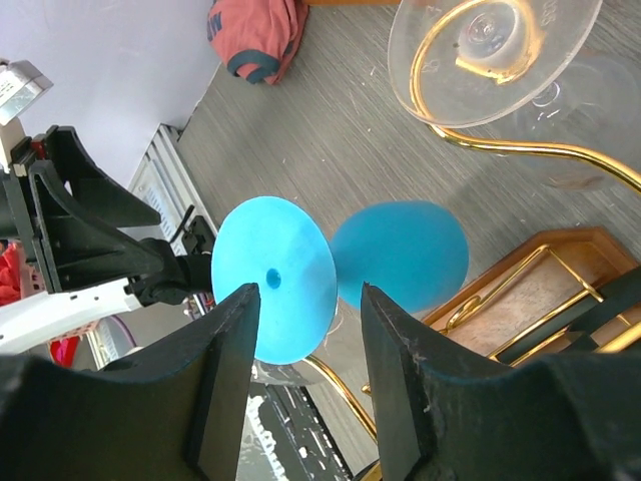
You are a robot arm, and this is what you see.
What distance separates the spot at (160, 77) from the camera?
A: 1.538 meters
B: 0.441 meters
C: 0.669 meters
D: 1.014 meters
C: 0.669 meters
Find the distance between the spot at (91, 113) and the camera.
A: 0.920 meters
B: 0.654 meters
B: 0.654 meters
How far back from the lens is the spot at (126, 261)?
A: 0.586 meters
B: 0.325 meters
B: 0.325 meters
The spot at (81, 88) and the spot at (138, 179): which one is nearer to the camera?
A: the spot at (138, 179)
B: the spot at (81, 88)
B: the spot at (81, 88)
Need depth of the spot at (261, 140) from the camera.
A: 0.235 meters
B: 0.366 meters
C: 0.570 meters
D: 0.888 meters
C: 0.570 meters
Report the depth value at the spot at (176, 437).
A: 0.062 meters
B: 0.100 meters
A: 0.062 meters
